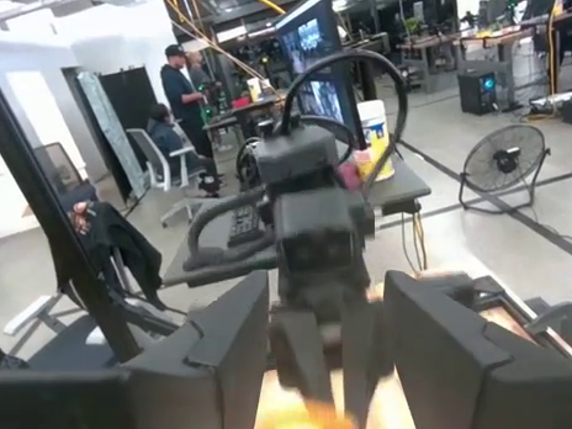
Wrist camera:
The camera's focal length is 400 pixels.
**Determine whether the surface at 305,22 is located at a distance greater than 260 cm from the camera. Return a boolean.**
False

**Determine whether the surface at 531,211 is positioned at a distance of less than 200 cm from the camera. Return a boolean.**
False

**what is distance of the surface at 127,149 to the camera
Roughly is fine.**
Its depth is about 491 cm.

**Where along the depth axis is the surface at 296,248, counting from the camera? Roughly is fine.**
Close to 25 cm.

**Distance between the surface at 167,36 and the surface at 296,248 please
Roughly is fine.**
I get 557 cm.

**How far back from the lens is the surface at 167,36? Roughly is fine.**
510 cm or so.

